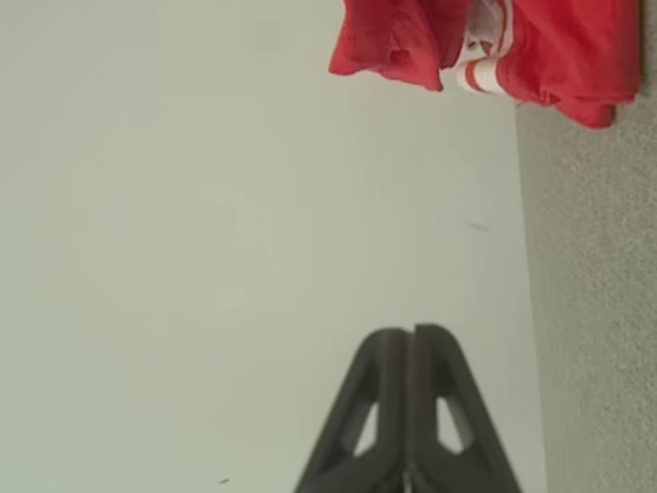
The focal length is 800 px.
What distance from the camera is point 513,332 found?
2.014ft

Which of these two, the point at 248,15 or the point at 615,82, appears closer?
the point at 615,82

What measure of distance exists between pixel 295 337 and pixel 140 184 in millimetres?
155

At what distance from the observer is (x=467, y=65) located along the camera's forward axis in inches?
8.93

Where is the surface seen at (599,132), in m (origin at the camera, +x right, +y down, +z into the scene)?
(0.080, -0.034, 0.231)

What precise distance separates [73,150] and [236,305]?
149 millimetres

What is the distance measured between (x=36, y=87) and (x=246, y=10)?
0.135 meters

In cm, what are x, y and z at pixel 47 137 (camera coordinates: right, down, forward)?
(-17.2, -6.7, 52.7)

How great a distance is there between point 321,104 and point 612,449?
32.5 cm

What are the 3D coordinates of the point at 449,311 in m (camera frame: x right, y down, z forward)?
(0.093, 0.050, 0.603)

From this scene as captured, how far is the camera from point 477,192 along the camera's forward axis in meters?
0.563

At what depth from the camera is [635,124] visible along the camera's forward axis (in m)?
0.204

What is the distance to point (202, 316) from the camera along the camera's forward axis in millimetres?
585

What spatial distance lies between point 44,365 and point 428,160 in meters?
0.306

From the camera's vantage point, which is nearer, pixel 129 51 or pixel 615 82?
pixel 615 82

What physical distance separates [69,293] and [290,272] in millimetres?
149

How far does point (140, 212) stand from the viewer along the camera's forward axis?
1.808ft

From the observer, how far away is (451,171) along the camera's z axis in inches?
21.84

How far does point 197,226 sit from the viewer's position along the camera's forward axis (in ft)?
1.831

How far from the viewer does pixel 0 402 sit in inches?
23.74
